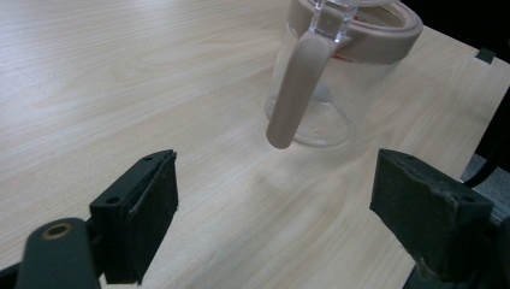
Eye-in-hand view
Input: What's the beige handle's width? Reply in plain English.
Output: The real-world width of the beige handle is close to 1.7 cm.
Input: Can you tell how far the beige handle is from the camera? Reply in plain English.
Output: The beige handle sits 12.5 cm from the camera.
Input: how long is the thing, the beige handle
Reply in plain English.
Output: The estimate for the length of the beige handle is 6.8 cm.
